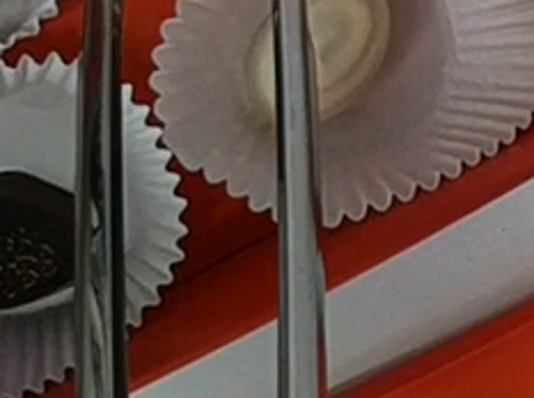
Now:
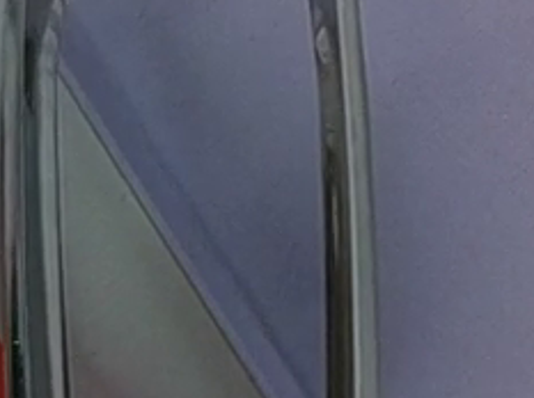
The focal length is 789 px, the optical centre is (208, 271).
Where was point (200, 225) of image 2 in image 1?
out of view
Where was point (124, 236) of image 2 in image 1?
out of view
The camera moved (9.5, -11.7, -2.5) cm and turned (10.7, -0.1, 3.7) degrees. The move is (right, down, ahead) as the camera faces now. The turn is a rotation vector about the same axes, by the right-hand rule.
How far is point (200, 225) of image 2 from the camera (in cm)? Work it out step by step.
Same point in image 1: out of view, so can't triangulate
Depth: about 19.7 cm
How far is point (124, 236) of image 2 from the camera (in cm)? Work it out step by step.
Same point in image 1: out of view, so can't triangulate
Depth: about 19.8 cm
